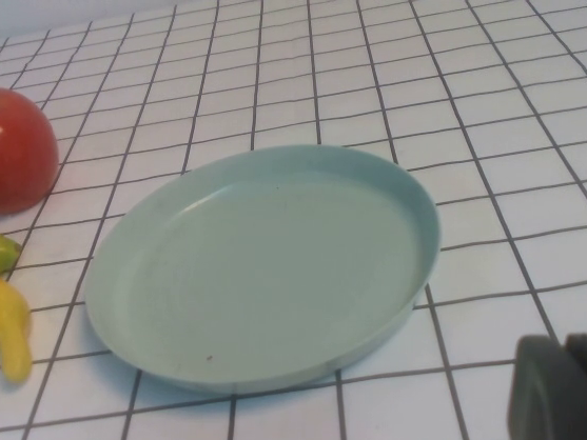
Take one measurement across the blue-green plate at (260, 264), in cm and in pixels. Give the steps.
Actual span ≈ 19.7 cm
Edge pixels: (87, 312), (440, 229)
Span in pixels = √((440 - 87)² + (312 - 229)²) = 363 px
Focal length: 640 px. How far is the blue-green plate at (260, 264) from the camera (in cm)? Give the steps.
Distance from the camera = focal length · actual span / span in pixels = 640 · 19.7 / 363 = 34.7 cm
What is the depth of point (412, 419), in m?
0.283
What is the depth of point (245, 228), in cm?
40.0
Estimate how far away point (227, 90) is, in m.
0.562
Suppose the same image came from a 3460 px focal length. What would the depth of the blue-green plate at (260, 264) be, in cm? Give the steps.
Distance from the camera = focal length · actual span / span in pixels = 3460 · 19.7 / 363 = 187.8 cm
